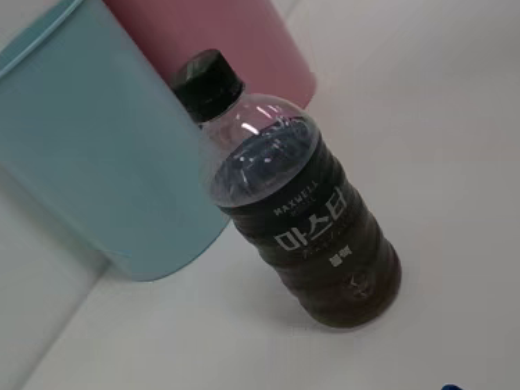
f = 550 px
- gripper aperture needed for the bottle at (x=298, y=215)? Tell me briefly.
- About 6.5 cm.
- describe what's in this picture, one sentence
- A dark Maxwell drink bottle with a Korean label stands on a white surface next to a teal container and a pink one.
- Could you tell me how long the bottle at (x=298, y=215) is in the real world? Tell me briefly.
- About 18.1 cm.
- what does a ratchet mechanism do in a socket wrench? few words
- lets it turn fasteners one way only
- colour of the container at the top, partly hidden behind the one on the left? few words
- dusty pink
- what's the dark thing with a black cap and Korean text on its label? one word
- bottle
